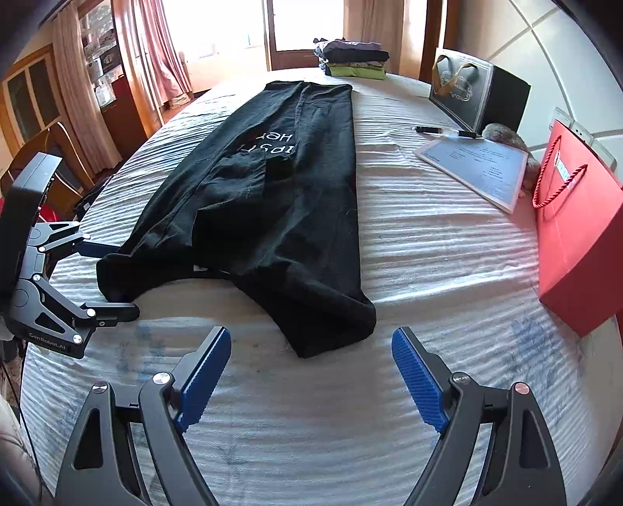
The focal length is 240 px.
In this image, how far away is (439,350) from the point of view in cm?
14.5

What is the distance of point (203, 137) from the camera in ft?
1.191

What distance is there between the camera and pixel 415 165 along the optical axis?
27.4 cm

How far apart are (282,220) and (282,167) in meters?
0.084

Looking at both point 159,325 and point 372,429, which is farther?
point 159,325

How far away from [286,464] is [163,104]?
4.815 meters

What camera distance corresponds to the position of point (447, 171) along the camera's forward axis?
0.884 feet

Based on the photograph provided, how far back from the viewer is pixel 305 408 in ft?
0.422

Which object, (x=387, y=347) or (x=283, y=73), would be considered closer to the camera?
(x=387, y=347)

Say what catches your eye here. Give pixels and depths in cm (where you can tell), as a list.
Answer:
- black gift bag (475,93): 30.4 cm
- pen (428,130): 34.2 cm
- printed sheet (475,163): 28.2 cm
- red gift bag (576,241)
- T-shirt (272,194): 21.5 cm

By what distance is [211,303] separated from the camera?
0.566 feet

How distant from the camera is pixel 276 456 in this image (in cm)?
11.0

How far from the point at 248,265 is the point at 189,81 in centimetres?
490.2

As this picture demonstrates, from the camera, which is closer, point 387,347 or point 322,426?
point 322,426

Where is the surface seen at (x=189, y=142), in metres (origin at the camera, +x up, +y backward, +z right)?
(0.222, -0.357, -0.219)

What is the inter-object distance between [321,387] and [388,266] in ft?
0.352

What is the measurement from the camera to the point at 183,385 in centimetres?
6.6

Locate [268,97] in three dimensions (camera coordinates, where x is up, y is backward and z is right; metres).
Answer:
(0.398, -0.467, -0.099)
